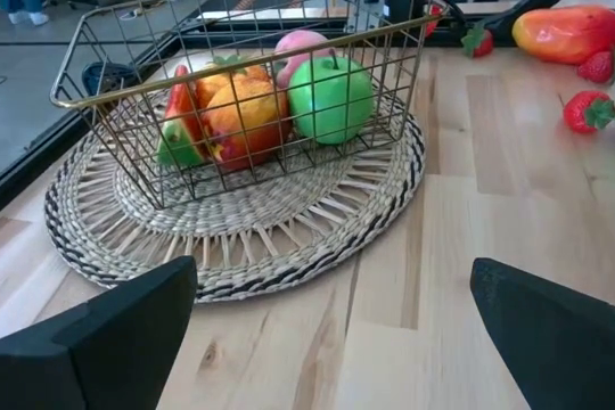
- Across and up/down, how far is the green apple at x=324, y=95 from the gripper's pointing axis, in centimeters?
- Right 0.7 centimeters, up 3.9 centimeters
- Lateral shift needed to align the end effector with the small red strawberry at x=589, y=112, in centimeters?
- Right 25.3 centimeters
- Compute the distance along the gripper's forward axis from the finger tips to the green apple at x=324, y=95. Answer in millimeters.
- About 236 millimeters
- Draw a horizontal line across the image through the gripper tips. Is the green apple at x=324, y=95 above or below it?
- Above
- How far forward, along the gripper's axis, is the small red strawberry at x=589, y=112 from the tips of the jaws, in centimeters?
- About 25.1 centimeters
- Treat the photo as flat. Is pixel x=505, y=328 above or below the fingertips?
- Below
